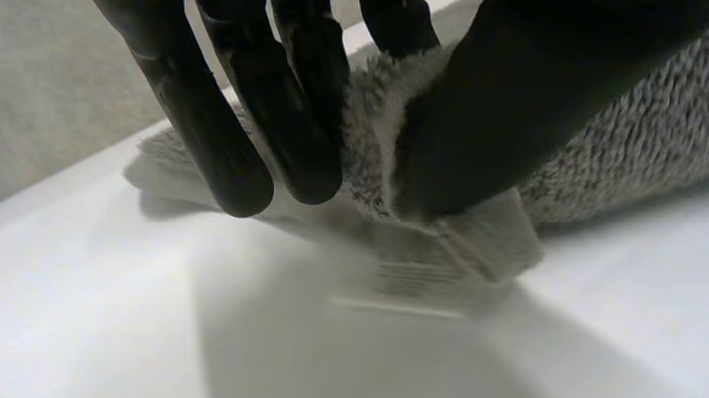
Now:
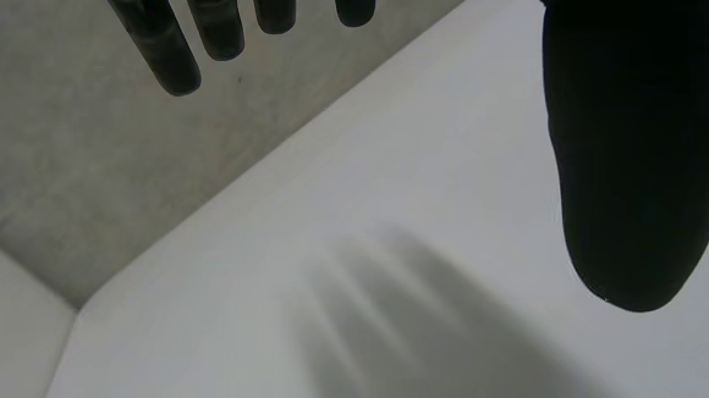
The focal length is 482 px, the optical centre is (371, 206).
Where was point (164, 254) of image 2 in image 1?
[81, 174]
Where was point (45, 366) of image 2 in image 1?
out of view
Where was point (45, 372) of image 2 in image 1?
out of view
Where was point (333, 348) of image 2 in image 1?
[243, 294]
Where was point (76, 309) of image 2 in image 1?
out of view
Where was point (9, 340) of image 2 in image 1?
out of view
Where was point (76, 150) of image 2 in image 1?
out of view
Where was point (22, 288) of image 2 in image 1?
out of view
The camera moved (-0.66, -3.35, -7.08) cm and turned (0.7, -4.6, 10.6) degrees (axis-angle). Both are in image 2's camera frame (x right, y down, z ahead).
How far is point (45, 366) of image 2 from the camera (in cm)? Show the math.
In image 1: out of view, so can't triangulate
Estimated depth ≈ 49.0 cm
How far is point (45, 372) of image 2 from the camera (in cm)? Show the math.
In image 1: out of view, so can't triangulate
Estimated depth ≈ 48.2 cm
